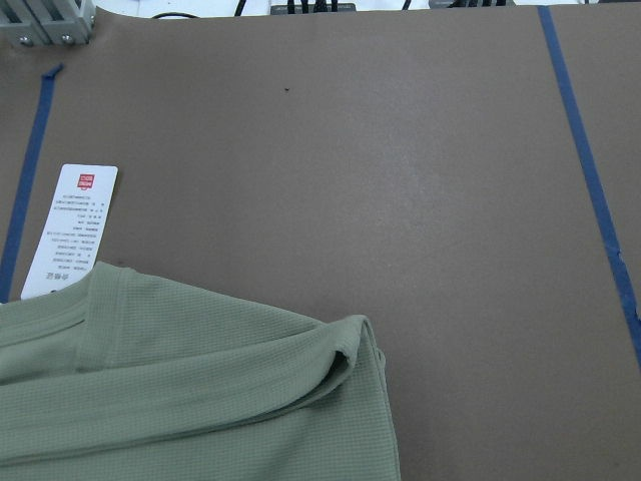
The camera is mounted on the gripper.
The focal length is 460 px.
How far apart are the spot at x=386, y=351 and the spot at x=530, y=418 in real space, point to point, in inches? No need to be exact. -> approximately 4 in
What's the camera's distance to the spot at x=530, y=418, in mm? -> approximately 265 mm
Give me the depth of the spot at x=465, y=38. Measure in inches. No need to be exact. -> approximately 15 in
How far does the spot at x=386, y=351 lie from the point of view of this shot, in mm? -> approximately 281 mm
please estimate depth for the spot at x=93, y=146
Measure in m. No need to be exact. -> approximately 0.34 m
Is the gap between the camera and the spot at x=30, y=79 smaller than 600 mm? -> yes
